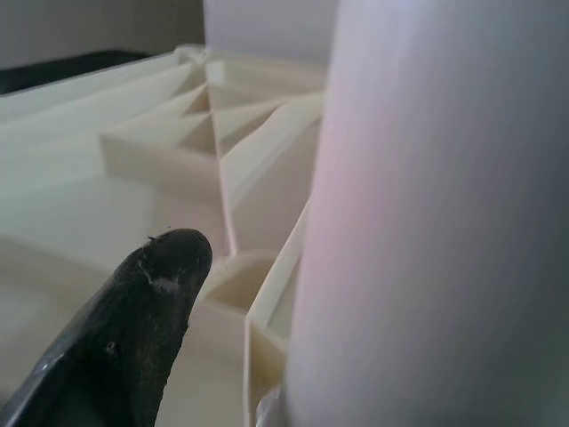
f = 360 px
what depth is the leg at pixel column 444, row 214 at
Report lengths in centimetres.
I'd estimate 5.2 centimetres.
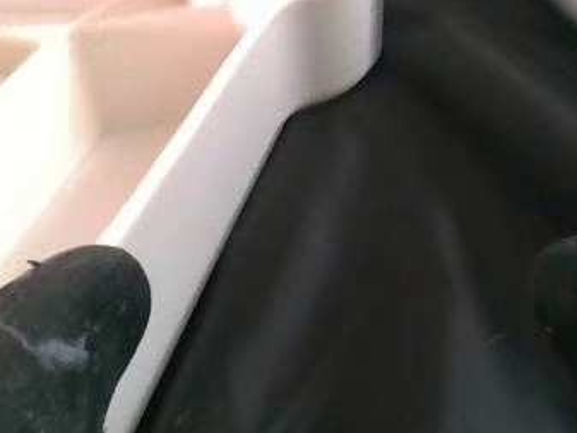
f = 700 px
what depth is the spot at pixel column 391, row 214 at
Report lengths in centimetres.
I'd estimate 17.0 centimetres.
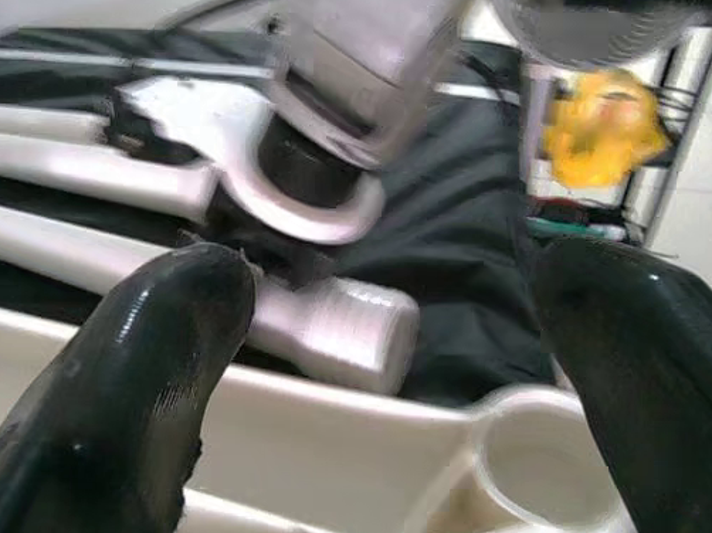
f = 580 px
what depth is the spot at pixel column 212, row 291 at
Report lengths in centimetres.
I'd estimate 8.6 centimetres.
